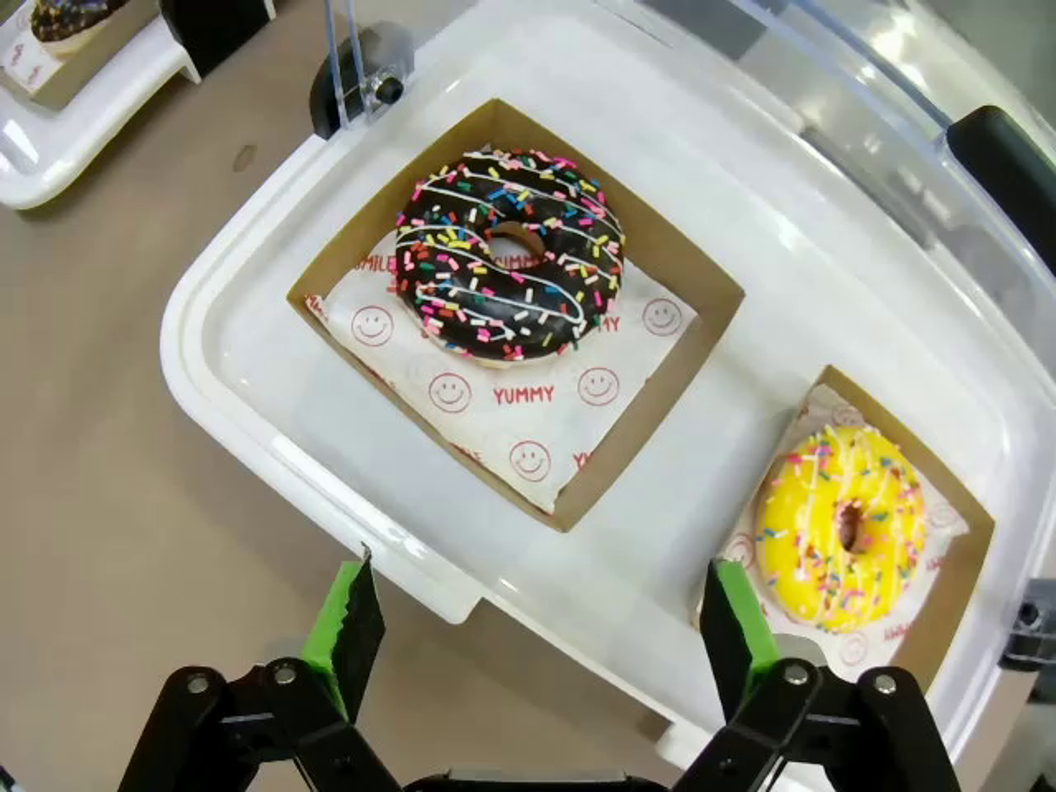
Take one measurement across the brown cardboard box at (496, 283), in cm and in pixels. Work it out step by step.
Real size ~ 14.9 cm
Edge pixels: (387, 187), (659, 425)
Size in the image = sqrt((659 - 387)**2 + (425 - 187)**2) = 361 px
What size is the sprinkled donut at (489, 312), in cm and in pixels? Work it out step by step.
Real size ~ 8.9 cm
Edge pixels: (396, 255), (622, 255)
Size in the image = 622 - 396 = 226 px
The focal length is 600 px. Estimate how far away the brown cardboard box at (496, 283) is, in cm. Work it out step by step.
Depth = focal length * real size / size in the image = 600 * 14.9 / 361 = 24.8 cm
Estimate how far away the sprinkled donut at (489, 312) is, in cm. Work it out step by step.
Depth = focal length * real size / size in the image = 600 * 8.9 / 226 = 23.6 cm
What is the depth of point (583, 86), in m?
0.283
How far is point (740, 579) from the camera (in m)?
0.132
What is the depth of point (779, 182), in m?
0.290
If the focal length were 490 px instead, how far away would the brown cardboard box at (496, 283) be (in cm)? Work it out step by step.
Depth = focal length * real size / size in the image = 490 * 14.9 / 361 = 20.2 cm
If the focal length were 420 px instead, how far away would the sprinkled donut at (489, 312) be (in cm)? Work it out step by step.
Depth = focal length * real size / size in the image = 420 * 8.9 / 226 = 16.5 cm
